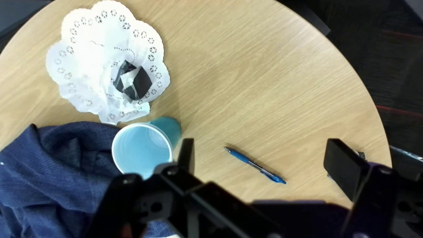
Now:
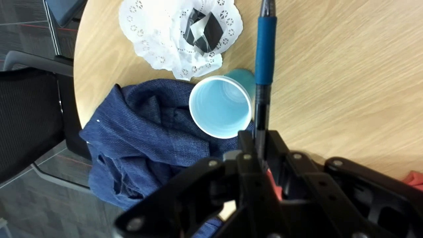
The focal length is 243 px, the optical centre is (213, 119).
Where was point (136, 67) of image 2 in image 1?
[59, 108]
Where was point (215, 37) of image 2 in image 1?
[144, 87]
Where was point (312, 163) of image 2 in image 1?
on the gripper
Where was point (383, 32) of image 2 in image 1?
[277, 96]
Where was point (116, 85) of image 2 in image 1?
[32, 125]
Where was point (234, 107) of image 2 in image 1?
[157, 152]
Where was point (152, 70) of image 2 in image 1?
[77, 113]
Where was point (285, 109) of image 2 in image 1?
[205, 155]
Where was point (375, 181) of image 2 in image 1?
on the gripper
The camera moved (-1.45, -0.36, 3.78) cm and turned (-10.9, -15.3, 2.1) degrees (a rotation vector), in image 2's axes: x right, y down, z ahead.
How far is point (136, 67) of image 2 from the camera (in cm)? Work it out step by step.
Same point in image 1: (59, 108)
Lens distortion: small
Corrected for the turn = (59, 108) rotated by (10.9, 15.3, -2.1) degrees = (135, 69)
Parallax in y = 69 − 67 = 2 px, too small to triangulate
Estimated depth ≈ 56.0 cm
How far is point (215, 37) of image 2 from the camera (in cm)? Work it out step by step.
Same point in image 1: (144, 87)
Lens distortion: small
Corrected for the turn = (144, 87) rotated by (10.9, 15.3, -2.1) degrees = (207, 42)
Parallax in x = 207 − 215 = -8 px, too small to triangulate
Estimated depth ≈ 43.0 cm
